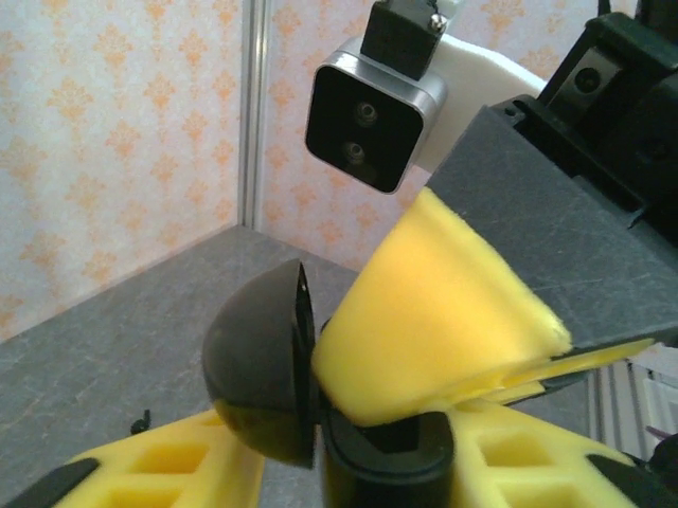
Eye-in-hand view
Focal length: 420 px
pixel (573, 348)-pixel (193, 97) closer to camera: pixel (573, 348)
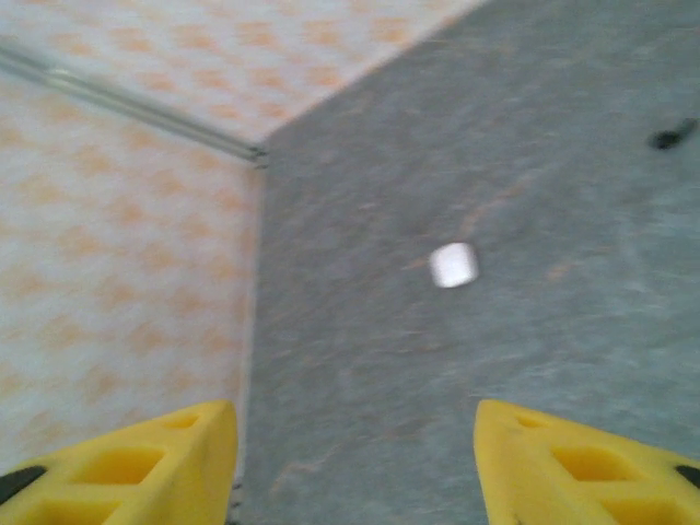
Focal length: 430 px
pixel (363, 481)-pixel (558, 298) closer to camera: pixel (558, 298)
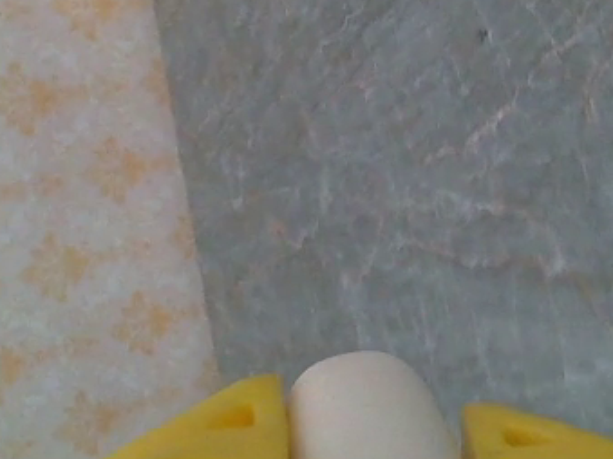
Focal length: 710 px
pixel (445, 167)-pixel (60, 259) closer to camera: pixel (445, 167)
